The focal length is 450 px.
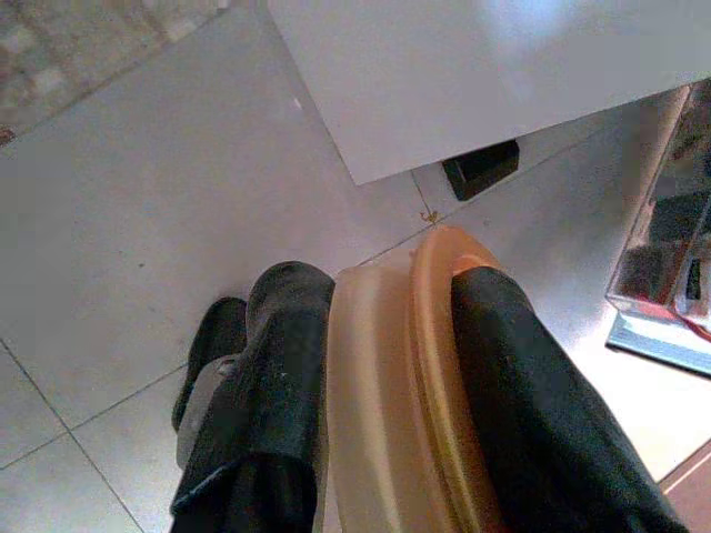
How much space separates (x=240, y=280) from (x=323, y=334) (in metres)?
0.558

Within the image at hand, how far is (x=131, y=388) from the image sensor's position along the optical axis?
58.7cm

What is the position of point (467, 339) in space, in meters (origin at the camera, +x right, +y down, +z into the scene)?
(0.016, 0.012, 0.071)

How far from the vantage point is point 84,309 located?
56.3 centimetres

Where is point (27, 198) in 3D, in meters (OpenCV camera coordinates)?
(-0.407, -0.082, 0.536)

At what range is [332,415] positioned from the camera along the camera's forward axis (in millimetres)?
66

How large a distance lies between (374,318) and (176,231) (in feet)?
1.852

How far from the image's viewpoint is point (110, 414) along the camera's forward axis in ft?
1.915

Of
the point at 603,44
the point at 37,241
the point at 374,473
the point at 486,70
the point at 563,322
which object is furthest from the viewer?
the point at 563,322

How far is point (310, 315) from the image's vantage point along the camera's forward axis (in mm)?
75

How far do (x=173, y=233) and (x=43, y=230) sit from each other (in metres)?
0.151

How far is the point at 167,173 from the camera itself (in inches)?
22.49

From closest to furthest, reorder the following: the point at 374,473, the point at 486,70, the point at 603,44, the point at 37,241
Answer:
the point at 374,473, the point at 603,44, the point at 486,70, the point at 37,241

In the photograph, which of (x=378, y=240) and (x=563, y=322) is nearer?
(x=378, y=240)

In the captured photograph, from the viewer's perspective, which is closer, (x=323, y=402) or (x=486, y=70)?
(x=323, y=402)

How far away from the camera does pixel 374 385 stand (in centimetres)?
6.6

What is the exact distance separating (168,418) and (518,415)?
0.641m

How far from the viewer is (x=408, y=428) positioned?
6.3 cm

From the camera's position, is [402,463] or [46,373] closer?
[402,463]

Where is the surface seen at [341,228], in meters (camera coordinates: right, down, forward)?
(-0.030, -0.053, 0.633)

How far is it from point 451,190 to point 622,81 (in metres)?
0.466

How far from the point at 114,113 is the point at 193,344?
1.010 feet

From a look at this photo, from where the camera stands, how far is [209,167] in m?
0.582
